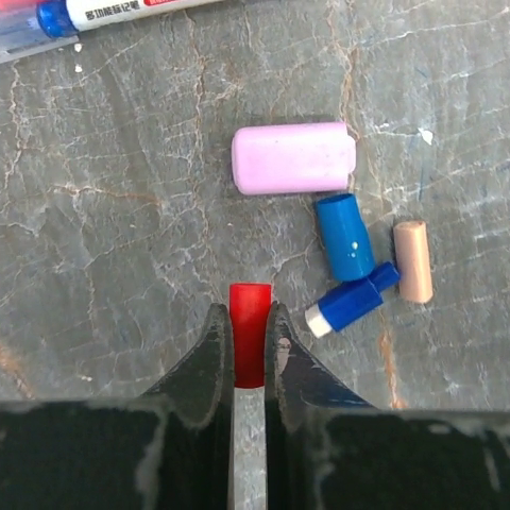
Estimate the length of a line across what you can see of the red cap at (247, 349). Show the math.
Actual size ≈ 2.9 cm
Endpoints: (245, 388), (251, 284)
Size in pixels = sqrt((251 - 245)^2 + (388 - 284)^2) = 104 px
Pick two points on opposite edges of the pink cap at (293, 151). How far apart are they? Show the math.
Actual size ≈ 2.3 cm
Endpoints: (292, 124), (295, 191)
Size in pixels = sqrt((295 - 292)^2 + (191 - 124)^2) = 67 px
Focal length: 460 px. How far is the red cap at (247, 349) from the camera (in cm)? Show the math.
Depth = focal length * actual size / size in pixels = 460 * 2.9 / 104 = 12.8 cm
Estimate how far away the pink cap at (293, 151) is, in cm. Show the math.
Depth = focal length * actual size / size in pixels = 460 * 2.3 / 67 = 15.8 cm
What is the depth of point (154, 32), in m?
0.164
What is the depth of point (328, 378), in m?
0.087
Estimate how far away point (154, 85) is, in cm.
16.8
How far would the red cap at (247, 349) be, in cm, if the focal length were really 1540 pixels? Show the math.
Depth = focal length * actual size / size in pixels = 1540 * 2.9 / 104 = 42.9 cm
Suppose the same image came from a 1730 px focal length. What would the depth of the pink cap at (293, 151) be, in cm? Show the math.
Depth = focal length * actual size / size in pixels = 1730 * 2.3 / 67 = 59.4 cm
